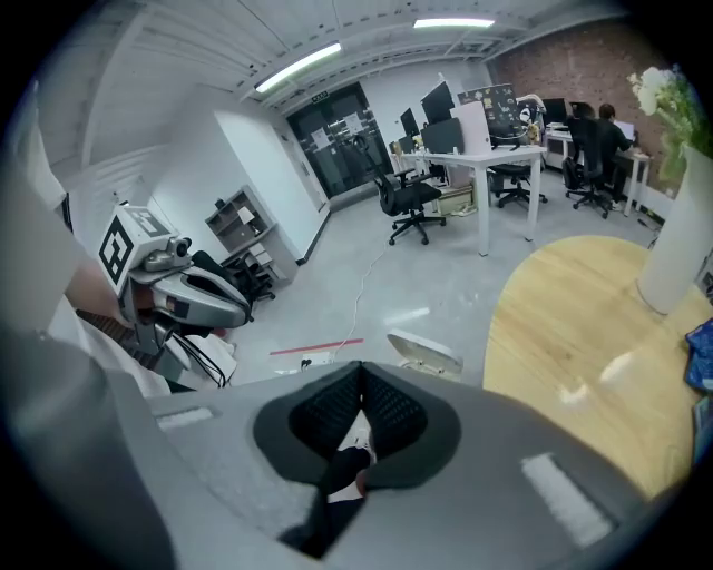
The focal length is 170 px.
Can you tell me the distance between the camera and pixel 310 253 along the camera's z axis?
2.58m

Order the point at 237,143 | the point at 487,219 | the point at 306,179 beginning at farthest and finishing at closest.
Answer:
the point at 306,179
the point at 237,143
the point at 487,219

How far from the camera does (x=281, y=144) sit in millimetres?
2496

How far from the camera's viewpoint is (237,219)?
1.88 meters

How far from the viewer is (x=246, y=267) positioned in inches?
70.64

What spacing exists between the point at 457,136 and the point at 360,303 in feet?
4.67

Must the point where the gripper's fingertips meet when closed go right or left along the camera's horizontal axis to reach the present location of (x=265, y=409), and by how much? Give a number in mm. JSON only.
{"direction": "left", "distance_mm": 28}

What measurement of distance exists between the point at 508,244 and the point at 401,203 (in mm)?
1026

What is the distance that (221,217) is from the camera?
1.85m

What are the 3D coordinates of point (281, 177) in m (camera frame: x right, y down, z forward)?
(-1.254, -1.667, 2.315)

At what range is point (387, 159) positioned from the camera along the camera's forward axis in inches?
141.19

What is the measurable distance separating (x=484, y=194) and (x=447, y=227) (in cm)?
80.3

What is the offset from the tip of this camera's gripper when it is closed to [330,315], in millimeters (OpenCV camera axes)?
(-240, 241, 1294)

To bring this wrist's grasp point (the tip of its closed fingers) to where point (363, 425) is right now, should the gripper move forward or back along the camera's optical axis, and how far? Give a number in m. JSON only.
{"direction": "forward", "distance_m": 0.583}

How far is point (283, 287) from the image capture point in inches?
83.79

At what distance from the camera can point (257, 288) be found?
2.11 m

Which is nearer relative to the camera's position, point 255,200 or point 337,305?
point 337,305

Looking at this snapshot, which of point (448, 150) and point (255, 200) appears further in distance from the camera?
point (255, 200)

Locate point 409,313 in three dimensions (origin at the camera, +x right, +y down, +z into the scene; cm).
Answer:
(34.1, 22.0, 111.0)

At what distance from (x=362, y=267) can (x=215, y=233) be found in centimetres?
217.7

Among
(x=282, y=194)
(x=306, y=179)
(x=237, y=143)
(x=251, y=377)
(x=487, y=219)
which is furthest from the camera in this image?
(x=306, y=179)

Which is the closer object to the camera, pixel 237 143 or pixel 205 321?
pixel 205 321

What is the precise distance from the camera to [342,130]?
10.470ft

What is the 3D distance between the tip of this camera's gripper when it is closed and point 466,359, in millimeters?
921

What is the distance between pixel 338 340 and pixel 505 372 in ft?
3.71

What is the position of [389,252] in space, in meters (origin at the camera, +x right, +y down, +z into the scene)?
(0.319, -0.309, 1.756)

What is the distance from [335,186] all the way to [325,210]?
916 mm
